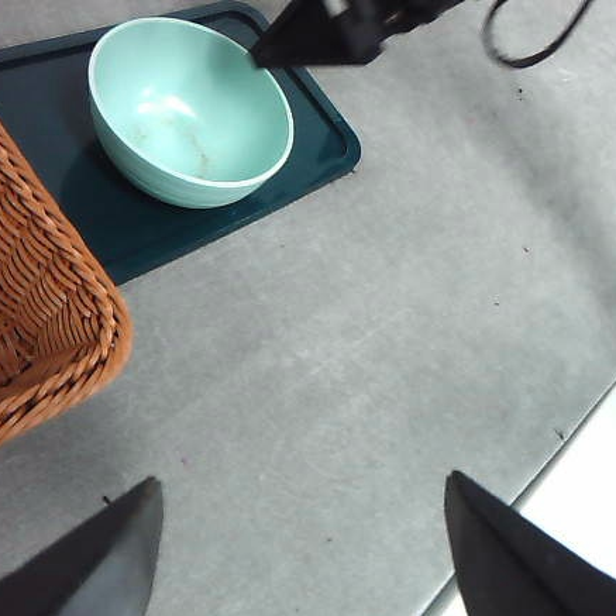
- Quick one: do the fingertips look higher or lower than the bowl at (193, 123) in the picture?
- lower
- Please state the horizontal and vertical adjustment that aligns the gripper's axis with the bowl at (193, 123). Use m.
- left by 0.077 m, up by 0.056 m
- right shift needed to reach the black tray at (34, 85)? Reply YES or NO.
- NO
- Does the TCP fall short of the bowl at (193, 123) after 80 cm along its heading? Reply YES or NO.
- NO
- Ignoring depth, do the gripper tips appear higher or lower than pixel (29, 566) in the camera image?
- higher
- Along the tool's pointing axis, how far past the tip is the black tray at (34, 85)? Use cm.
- 32.0 cm
